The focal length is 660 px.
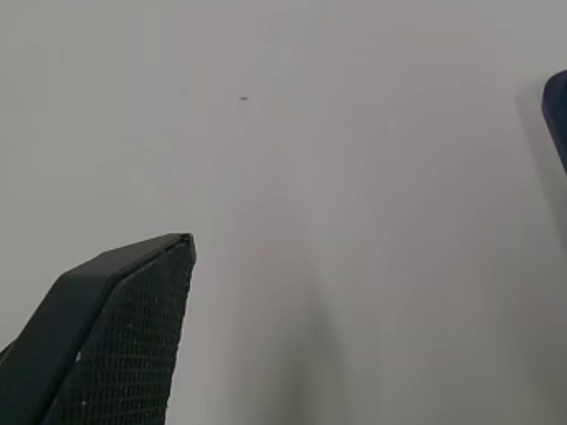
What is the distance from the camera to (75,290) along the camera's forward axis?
0.250ft

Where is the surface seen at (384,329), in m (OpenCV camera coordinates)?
(0.024, 0.028, 0.156)

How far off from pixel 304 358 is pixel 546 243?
7.2 cm

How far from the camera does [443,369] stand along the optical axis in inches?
5.77

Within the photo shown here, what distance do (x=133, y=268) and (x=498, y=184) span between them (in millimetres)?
129

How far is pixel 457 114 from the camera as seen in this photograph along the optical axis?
0.20m

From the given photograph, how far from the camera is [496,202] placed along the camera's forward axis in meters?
0.18

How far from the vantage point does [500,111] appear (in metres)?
0.20

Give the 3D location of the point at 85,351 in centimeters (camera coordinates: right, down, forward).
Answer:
(-2.0, 1.4, 6.8)

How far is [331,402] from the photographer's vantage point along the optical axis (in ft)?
0.48

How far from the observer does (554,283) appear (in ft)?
0.53

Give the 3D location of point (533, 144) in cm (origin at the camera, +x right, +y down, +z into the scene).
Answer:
(7.6, -2.1, 19.1)

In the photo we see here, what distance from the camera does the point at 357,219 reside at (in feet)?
0.58

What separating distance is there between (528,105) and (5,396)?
17.9 centimetres

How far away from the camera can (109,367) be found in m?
0.07
